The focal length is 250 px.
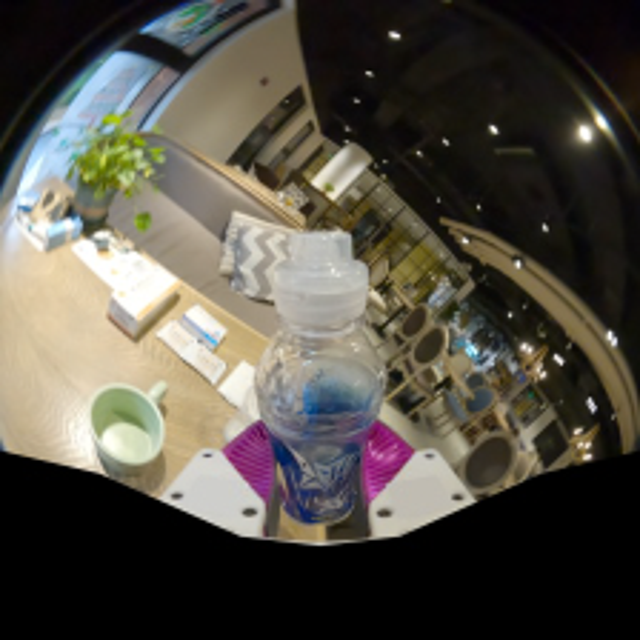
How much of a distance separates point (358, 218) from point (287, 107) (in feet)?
10.92

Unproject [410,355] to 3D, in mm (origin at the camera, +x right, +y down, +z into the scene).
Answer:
(978, 410, 2628)

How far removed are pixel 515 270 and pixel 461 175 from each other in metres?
1.94

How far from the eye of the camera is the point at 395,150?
411.0 cm

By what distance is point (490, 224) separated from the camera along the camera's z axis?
353.9 centimetres

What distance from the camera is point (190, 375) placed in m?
0.40

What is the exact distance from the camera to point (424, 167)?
3.99 meters

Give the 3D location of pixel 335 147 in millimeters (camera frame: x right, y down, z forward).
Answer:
(362, -4404, 5299)

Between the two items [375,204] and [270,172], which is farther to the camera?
[375,204]

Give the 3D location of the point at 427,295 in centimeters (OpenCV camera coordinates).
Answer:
(280.0, -60.9, 620.6)

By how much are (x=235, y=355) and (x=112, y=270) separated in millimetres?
354

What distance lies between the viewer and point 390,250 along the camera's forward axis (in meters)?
6.01

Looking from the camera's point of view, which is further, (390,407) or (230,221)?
(390,407)

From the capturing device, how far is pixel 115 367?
11.32 inches

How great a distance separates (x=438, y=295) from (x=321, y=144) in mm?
5020

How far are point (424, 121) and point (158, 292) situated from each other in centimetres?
395.4

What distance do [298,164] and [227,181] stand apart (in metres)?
5.14

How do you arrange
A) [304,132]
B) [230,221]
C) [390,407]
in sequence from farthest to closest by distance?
[304,132] > [390,407] > [230,221]

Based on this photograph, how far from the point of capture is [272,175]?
3.37 metres

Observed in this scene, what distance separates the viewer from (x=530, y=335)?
4.29 m

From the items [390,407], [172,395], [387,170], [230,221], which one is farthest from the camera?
[387,170]

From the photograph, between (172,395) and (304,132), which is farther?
(304,132)

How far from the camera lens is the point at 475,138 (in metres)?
1.97
